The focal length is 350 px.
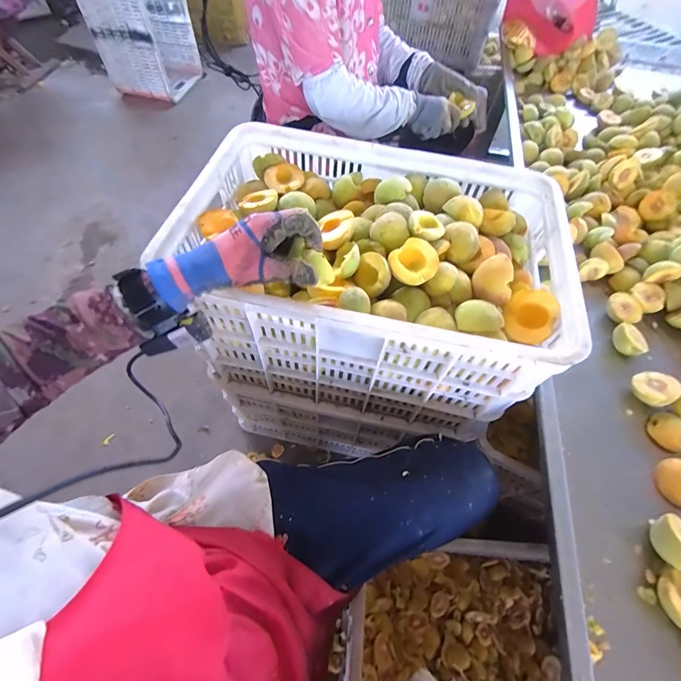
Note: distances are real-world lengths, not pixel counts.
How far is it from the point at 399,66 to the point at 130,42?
135.1 cm

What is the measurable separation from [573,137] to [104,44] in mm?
1912

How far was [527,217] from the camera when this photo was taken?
0.598 metres

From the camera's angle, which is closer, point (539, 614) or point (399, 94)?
point (539, 614)

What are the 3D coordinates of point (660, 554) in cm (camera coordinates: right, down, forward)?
(39.2, 26.2, 42.7)

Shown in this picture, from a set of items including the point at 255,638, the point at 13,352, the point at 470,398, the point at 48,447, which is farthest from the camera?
the point at 48,447

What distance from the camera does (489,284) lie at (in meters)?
0.439

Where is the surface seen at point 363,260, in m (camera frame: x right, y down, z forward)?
(0.031, -0.106, 0.457)

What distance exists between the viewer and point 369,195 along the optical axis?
0.578 meters

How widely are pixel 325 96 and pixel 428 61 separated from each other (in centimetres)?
32.4

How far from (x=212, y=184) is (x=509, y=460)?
2.191 feet

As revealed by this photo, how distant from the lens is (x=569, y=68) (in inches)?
43.97

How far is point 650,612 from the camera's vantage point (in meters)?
0.420

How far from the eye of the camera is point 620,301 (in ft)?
2.035

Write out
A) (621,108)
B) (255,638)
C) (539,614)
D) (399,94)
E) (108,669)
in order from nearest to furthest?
(108,669), (255,638), (539,614), (399,94), (621,108)

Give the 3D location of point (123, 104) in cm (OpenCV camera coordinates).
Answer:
(-106.6, -115.9, 171.3)

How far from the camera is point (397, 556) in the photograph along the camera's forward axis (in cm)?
42.4

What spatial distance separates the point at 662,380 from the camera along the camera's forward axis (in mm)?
542

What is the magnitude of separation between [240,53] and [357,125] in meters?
1.997

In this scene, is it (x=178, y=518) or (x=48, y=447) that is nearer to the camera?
(x=178, y=518)

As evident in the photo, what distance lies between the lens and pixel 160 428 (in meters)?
0.923

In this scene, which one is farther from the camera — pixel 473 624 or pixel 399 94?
pixel 399 94

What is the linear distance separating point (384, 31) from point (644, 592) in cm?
118.8
